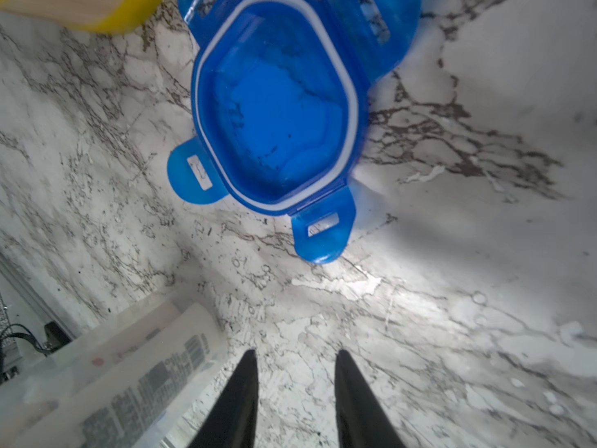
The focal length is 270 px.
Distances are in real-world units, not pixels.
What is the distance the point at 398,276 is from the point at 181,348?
0.134m

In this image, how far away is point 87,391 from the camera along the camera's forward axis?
0.438ft

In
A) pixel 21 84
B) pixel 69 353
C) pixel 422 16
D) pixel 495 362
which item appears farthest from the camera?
pixel 21 84

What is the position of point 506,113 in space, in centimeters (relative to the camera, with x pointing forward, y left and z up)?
(8.3, -6.4, 3.2)

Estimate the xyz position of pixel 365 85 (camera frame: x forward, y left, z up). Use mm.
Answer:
(97, -24, 47)

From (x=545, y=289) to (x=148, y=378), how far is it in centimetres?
18.4

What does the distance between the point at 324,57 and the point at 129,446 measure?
0.190 meters

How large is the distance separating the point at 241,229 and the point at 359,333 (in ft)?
0.264

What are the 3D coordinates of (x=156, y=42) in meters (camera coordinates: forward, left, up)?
(0.141, 0.075, 0.090)

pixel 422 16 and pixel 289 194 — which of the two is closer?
pixel 422 16

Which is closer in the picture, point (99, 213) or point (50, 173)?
point (99, 213)

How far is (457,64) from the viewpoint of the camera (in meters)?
0.085

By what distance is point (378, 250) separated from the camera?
119 mm

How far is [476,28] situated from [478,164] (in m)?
0.038

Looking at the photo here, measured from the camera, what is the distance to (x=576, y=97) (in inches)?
2.95

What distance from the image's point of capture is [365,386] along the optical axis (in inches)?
3.06

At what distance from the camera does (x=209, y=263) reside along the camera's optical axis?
0.179 m

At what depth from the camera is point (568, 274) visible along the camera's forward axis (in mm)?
90

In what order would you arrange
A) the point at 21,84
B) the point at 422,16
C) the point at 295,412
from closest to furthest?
the point at 422,16 → the point at 295,412 → the point at 21,84

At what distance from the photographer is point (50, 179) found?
257mm

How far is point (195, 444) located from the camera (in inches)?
2.42

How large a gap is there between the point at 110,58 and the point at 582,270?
0.795 feet

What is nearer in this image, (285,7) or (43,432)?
(285,7)
